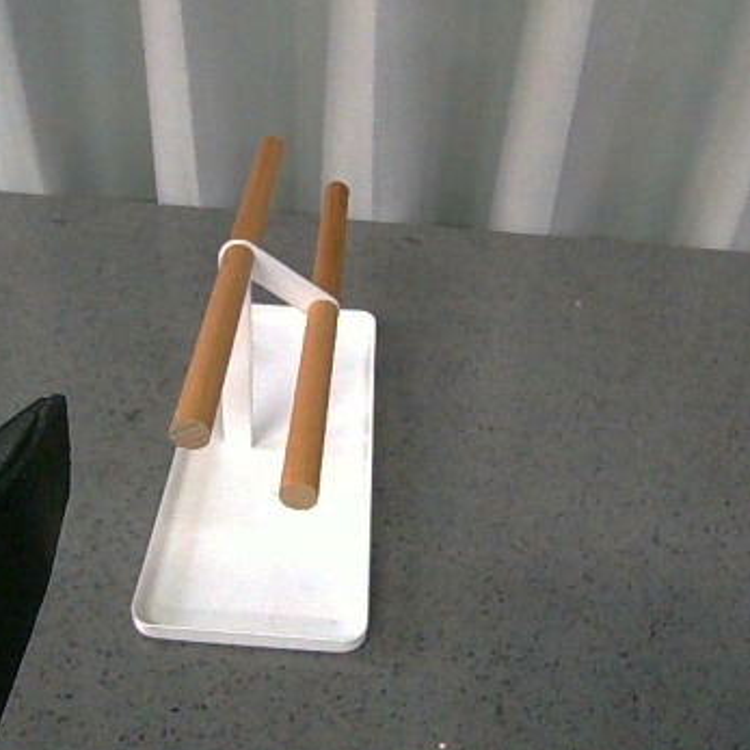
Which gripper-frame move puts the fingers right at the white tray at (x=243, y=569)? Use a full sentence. In the end effector's own frame, reaching the white tray takes a move of 5.4 cm left, 27.1 cm down and 20.7 cm forward.
